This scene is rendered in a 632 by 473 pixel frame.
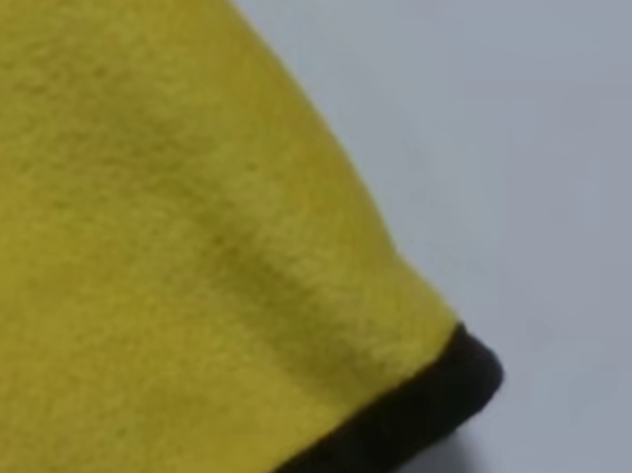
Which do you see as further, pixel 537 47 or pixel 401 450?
pixel 537 47

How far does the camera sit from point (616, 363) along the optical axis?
8.02 inches

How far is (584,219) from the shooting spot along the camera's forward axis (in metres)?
0.21

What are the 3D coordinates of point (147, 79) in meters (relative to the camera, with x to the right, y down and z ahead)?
(-0.022, -0.021, 0.170)

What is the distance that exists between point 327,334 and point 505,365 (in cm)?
3.9

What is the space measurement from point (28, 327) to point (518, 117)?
87mm

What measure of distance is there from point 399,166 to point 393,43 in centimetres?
2.0

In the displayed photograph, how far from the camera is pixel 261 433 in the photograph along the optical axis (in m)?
0.17

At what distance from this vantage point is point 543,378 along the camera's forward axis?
0.20 metres

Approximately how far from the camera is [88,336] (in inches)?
6.69

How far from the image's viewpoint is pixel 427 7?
8.22 inches

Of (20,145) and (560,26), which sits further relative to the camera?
(560,26)

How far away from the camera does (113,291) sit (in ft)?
0.56

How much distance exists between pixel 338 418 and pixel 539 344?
4.3 cm

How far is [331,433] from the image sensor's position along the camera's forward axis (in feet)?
0.56

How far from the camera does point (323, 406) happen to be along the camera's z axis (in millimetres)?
171

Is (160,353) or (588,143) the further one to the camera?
(588,143)

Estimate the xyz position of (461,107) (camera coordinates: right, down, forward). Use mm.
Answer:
(23, -20, 206)

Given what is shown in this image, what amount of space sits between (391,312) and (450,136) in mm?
44

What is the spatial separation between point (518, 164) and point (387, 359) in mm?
52

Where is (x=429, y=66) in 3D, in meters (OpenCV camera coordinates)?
(0.018, -0.027, 0.206)
